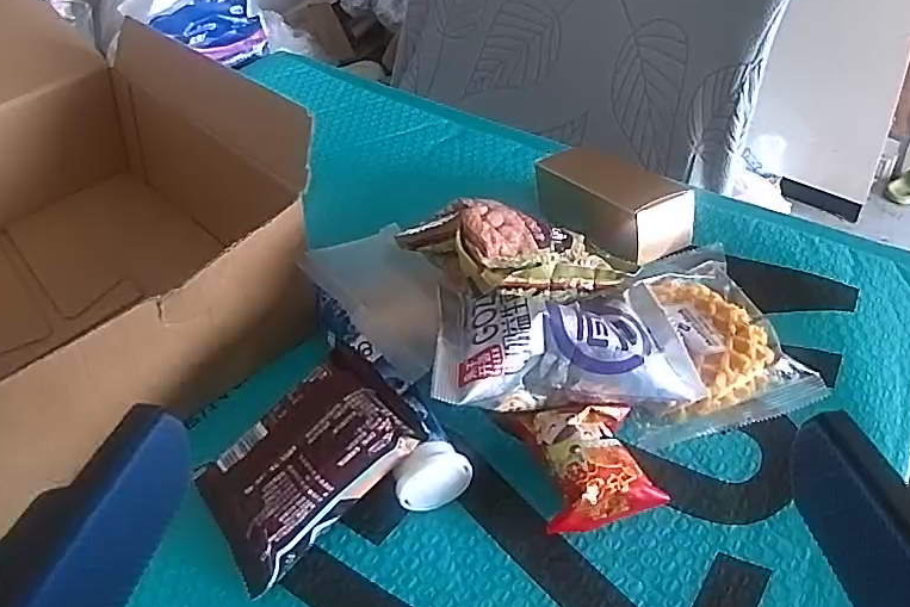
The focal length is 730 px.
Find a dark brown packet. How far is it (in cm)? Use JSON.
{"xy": [308, 465], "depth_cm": 26.8}
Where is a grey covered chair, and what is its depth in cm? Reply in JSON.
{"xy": [606, 0], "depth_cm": 68.9}
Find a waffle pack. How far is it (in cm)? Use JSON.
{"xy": [725, 334], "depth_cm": 34.7}
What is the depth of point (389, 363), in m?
0.304
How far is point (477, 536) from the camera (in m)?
0.282
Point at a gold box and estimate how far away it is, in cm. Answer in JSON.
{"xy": [618, 203], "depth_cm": 40.1}
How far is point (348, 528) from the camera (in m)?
0.282
